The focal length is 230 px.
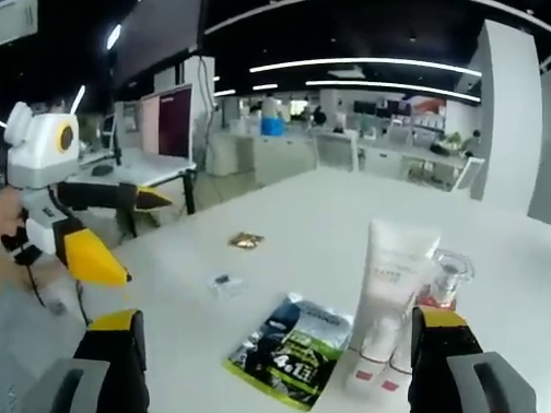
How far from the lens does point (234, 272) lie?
0.405 metres

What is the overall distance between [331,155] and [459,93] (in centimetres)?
411.0

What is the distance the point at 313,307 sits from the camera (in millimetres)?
319

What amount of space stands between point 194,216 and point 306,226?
1.037ft

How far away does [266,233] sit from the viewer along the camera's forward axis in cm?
54.5

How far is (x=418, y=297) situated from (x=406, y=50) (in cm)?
467.7

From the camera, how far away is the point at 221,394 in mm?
187

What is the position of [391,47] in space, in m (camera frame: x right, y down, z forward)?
(2.101, -2.906, 3.091)

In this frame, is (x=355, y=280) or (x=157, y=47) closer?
(x=355, y=280)

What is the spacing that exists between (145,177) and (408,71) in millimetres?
5273

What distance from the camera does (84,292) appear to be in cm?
31.2

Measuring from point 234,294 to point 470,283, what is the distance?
1.478 feet

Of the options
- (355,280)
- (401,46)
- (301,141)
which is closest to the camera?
(355,280)

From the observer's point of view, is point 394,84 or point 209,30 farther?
point 394,84

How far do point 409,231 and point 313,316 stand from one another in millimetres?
204

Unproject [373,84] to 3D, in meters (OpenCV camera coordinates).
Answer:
(2.090, -2.630, 4.178)

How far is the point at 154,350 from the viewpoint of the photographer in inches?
9.22

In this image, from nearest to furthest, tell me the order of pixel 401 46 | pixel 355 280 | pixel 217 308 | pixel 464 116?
pixel 217 308 < pixel 355 280 < pixel 401 46 < pixel 464 116

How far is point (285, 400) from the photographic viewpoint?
18.2cm

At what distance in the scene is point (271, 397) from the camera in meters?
0.188

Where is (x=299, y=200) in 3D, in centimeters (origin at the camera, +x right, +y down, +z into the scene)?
(7.5, -1.9, 74.3)

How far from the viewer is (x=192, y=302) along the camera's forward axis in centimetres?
32.9
